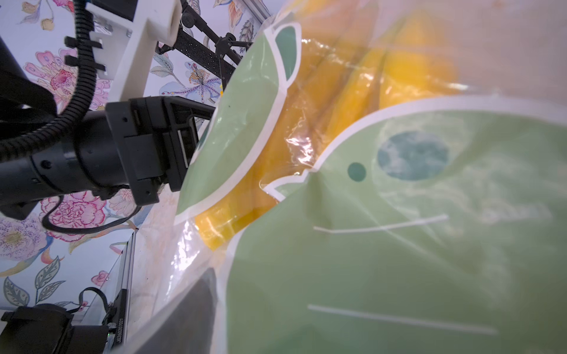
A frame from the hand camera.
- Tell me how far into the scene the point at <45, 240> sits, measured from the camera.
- 515mm.
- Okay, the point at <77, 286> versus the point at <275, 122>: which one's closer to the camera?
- The point at <275, 122>.
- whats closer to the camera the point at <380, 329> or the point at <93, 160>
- The point at <380, 329>.
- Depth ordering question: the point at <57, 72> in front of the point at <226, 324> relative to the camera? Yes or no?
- No.
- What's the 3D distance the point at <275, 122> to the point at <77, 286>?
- 812mm.
